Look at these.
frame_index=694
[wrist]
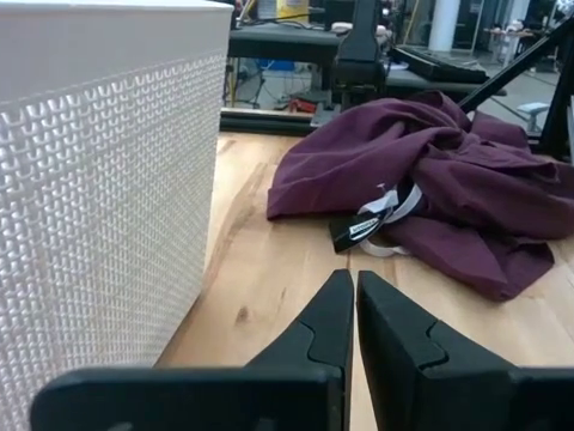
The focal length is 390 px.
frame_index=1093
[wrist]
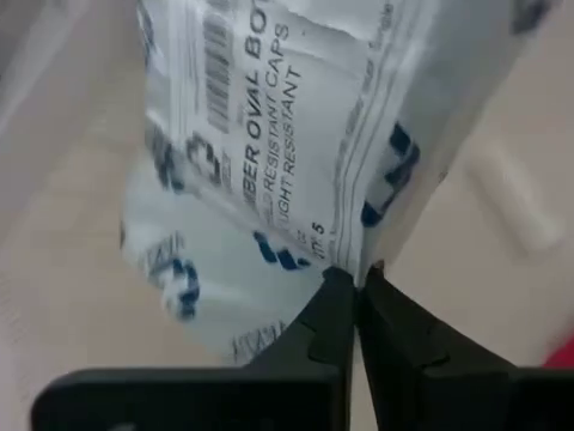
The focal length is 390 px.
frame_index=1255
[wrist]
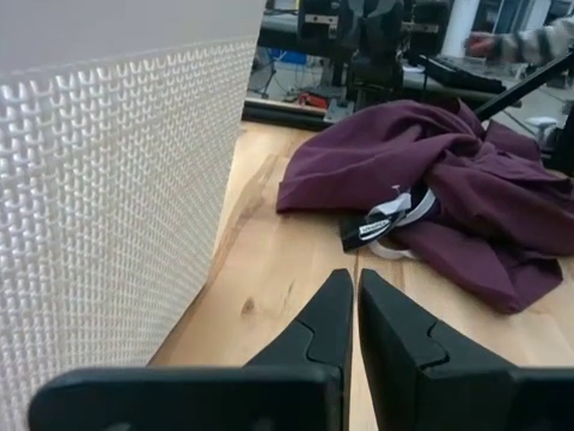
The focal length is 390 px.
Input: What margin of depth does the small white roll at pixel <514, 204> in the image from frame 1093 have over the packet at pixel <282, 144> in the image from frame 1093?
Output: It's 7 inches deeper.
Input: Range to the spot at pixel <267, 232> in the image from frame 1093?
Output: The camera is 5 inches from the spot at pixel <267, 232> in the image from frame 1093.
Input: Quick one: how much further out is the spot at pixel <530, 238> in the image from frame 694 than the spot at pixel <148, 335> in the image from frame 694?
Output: I'd say 6 inches.
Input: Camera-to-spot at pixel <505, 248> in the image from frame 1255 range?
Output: I'd say 17 inches.
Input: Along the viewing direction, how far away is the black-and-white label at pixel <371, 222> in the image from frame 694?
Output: Close to 17 inches.
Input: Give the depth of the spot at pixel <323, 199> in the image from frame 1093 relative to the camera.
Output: I'd say 4 inches.
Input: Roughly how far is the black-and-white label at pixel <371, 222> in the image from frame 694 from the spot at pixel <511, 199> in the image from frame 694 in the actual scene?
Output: It's about 6 inches.
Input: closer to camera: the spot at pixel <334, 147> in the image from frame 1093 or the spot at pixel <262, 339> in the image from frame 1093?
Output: Looks like the spot at pixel <334, 147> in the image from frame 1093.
